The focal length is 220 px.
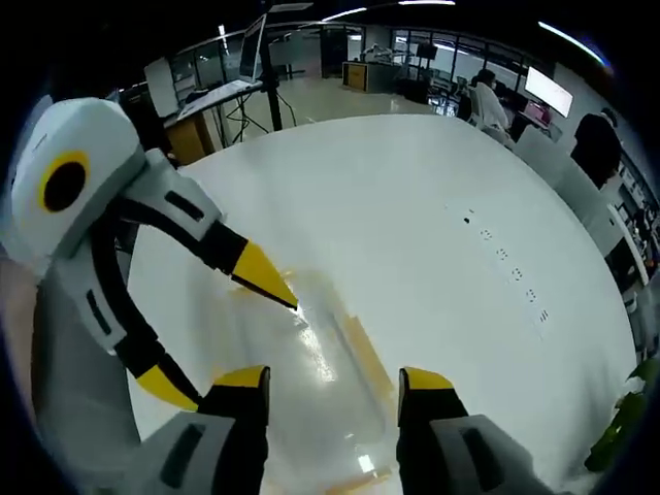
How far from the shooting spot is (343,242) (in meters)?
0.283

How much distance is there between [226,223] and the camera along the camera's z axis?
31.2 cm

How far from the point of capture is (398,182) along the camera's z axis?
1.177 ft

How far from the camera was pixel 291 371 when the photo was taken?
196 millimetres

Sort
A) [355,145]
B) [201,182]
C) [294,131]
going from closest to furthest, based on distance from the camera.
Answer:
[201,182]
[355,145]
[294,131]

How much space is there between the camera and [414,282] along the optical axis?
0.813 feet

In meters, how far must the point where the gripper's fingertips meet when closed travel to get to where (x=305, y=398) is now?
0.098

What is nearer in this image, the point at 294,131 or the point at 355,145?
the point at 355,145

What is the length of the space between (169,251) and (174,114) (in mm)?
1716

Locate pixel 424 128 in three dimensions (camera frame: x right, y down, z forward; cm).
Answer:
(29.6, -43.9, 54.3)

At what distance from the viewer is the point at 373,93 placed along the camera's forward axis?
10.859 feet

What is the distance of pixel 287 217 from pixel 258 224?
0.147 feet

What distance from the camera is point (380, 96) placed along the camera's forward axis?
317.4 centimetres

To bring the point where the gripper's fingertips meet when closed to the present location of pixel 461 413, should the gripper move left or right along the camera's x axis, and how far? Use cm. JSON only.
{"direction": "right", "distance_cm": 3.6}

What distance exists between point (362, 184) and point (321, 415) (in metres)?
0.344

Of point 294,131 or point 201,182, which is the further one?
point 294,131

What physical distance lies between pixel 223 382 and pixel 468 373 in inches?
9.24

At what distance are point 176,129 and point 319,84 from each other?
4386 millimetres

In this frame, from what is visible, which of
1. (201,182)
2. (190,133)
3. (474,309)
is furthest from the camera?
(190,133)

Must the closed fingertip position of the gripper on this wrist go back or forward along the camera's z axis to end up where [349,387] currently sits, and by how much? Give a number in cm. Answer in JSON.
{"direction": "forward", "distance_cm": 5.9}

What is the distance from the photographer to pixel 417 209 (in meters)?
0.318

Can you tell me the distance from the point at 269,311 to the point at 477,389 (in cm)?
25.4

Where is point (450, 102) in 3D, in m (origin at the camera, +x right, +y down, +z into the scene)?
(2.493, -3.443, 3.068)

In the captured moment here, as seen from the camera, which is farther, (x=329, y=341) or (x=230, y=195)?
(x=230, y=195)

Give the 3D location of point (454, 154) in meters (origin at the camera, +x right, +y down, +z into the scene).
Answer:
(0.321, -0.293, 0.446)

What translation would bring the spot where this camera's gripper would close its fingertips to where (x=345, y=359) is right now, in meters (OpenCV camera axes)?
(0.003, 0.038, 0.075)

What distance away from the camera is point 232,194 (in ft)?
1.161
